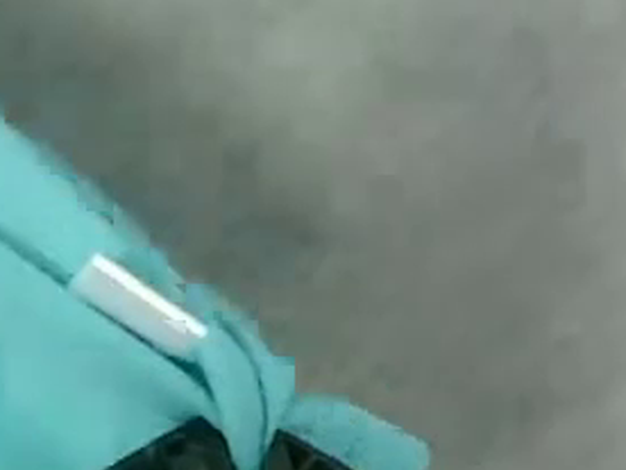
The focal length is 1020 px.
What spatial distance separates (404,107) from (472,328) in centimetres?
5.7

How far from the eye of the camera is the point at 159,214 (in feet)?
0.74

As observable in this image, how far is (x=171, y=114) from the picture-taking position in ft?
0.75

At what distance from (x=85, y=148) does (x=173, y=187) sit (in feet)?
0.07

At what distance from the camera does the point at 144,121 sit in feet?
0.74

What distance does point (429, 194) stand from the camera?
9.96 inches

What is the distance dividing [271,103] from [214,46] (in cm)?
1.8

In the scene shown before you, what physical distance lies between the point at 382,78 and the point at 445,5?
2.7 cm

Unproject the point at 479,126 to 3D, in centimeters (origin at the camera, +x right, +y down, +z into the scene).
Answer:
(4.2, -2.7, 26.0)

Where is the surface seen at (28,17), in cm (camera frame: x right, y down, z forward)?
(-6.0, -4.6, 21.8)

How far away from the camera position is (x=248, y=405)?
134 millimetres

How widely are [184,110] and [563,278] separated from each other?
108 millimetres

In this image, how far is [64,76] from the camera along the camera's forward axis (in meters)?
0.22

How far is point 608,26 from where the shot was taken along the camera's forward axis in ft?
0.91

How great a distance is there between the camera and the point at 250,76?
0.777ft

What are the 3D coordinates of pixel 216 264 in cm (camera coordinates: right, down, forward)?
(-2.2, 0.7, 23.0)

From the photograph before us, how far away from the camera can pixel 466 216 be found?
0.841 feet
